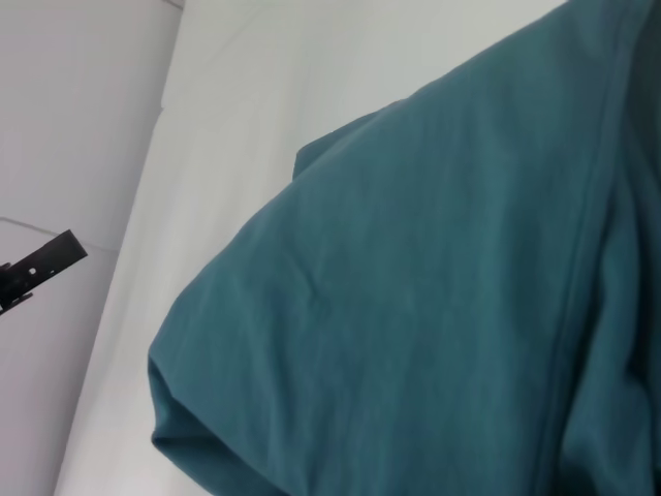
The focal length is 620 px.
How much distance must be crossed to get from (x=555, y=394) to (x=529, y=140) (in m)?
0.083

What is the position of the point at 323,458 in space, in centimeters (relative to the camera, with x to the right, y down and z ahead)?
(-0.4, 7.3, 22.2)

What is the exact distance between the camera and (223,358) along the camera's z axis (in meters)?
0.255

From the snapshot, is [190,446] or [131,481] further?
[131,481]

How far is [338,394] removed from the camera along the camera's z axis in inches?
8.87

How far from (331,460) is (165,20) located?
2.959 feet

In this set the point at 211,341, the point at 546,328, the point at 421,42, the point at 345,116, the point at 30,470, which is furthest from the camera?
the point at 30,470

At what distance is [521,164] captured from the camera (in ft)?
0.684

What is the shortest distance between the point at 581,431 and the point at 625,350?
27 millimetres

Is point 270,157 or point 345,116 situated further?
point 270,157

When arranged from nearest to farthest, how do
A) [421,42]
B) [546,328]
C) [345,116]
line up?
[546,328] → [421,42] → [345,116]

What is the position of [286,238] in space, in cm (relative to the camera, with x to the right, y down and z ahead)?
(-2.0, -0.5, 25.0)

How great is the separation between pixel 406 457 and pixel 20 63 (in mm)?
856

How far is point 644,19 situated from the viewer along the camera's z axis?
0.217 metres

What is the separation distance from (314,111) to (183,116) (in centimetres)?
37.7

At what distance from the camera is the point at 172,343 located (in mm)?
276

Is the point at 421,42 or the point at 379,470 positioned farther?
the point at 421,42

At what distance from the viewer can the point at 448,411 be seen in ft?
0.663

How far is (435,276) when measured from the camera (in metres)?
0.214

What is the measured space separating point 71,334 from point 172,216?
12.13 inches

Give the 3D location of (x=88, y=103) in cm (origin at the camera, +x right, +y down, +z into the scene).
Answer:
(-35.5, -21.1, 90.4)

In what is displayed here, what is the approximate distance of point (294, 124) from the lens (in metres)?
0.475

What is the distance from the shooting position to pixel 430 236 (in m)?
0.219
